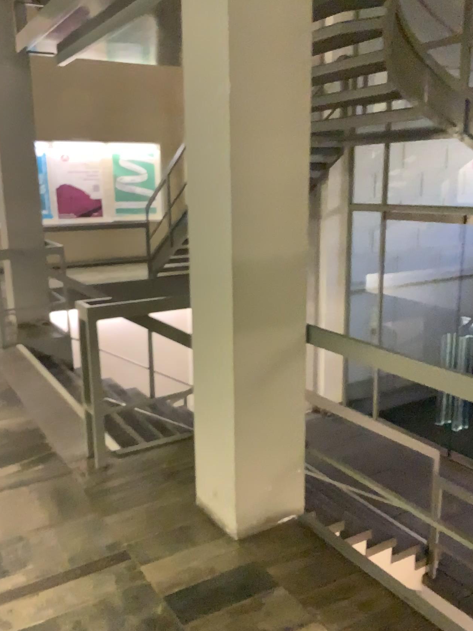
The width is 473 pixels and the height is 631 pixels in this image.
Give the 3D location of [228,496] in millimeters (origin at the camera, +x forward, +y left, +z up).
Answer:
(2632, 36, -795)

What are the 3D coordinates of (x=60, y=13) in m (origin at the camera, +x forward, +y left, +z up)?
(4.38, 1.29, 2.21)

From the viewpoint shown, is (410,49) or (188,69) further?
(410,49)

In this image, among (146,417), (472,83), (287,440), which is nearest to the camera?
(287,440)

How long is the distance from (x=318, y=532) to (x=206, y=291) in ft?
3.78

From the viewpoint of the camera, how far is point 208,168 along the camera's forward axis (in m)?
2.42

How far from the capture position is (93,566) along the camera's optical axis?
2.40m

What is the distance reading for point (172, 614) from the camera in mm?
2136

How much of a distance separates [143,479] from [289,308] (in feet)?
4.14

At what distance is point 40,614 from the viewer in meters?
2.15

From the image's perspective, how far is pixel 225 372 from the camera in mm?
2496

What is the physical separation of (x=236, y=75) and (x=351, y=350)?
44.8 inches

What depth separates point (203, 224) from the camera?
252 cm

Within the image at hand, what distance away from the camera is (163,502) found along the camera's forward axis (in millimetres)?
2884

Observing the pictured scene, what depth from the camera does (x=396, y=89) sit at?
436 cm

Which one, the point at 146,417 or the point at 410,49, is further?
the point at 410,49

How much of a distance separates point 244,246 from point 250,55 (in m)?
0.70

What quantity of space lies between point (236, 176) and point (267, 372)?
0.82m

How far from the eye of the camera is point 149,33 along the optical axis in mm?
4269

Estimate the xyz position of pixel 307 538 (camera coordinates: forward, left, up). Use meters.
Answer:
(2.57, -0.30, -0.96)

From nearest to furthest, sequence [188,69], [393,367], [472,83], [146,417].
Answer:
[393,367], [188,69], [146,417], [472,83]

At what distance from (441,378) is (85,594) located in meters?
1.53
